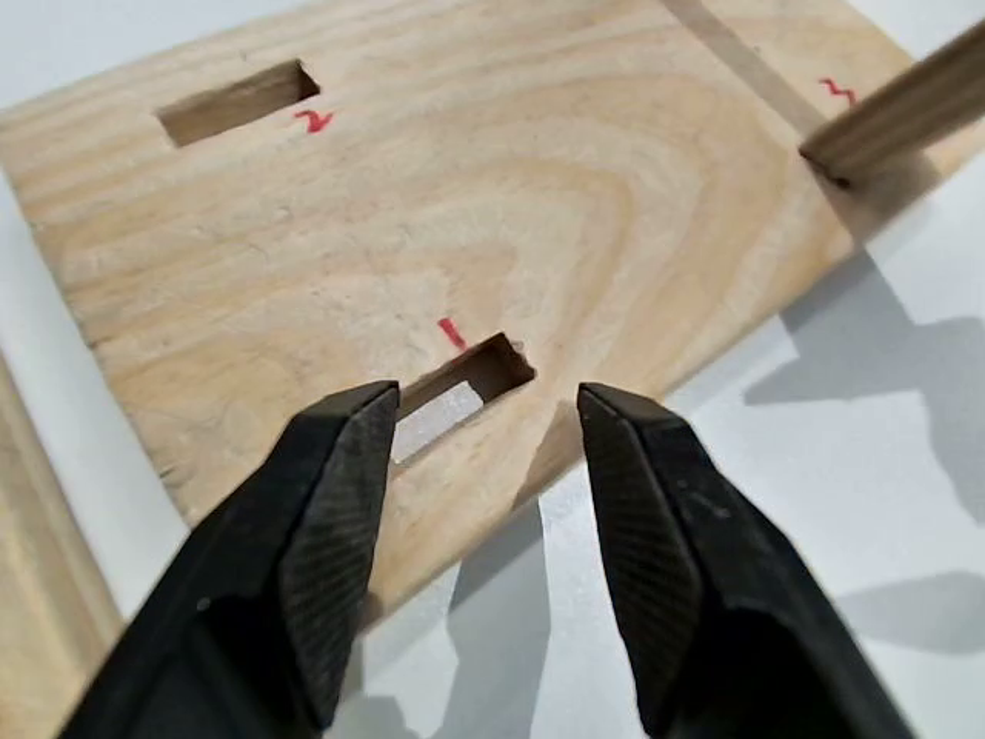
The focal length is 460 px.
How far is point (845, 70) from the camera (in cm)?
15.2
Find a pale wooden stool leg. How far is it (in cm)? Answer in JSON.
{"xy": [939, 96], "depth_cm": 10.9}
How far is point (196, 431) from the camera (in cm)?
9.7
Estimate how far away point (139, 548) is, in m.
0.109
